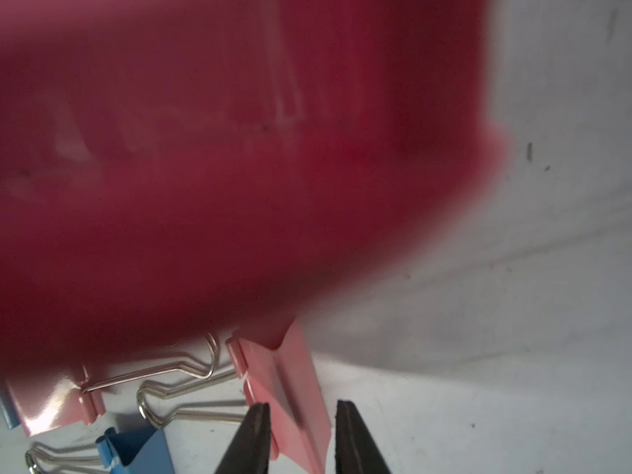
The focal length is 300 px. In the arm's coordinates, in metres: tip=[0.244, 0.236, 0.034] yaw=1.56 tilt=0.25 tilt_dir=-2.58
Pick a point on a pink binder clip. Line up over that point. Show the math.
Pink binder clip: pixel (284, 378)
Where the gripper would land: (311, 388)
Gap right in the picture ≈ -0.009 m
Gap up in the picture ≈ 0.005 m
Picture right, in the arm's axes = (cos(yaw), sin(yaw)) = (cos(1.56), sin(1.56)) = (0.011, 1.000)
Picture up, in the arm's axes = (-sin(yaw), cos(yaw)) = (-1.000, 0.011)
Move = gap right · picture right + gap up · picture up = -0.009 · (0.011, 1.000) + 0.005 · (-1.000, 0.011) = (-0.005, -0.009) m
Goal = tip + move = (0.244, 0.236) + (-0.005, -0.009) = (0.239, 0.227) m
Distance to move = √((-0.005)² + (-0.009)²) = 0.010 m
Lined up before moving (within 0.02 m)? 0.010 < 0.02, so yes
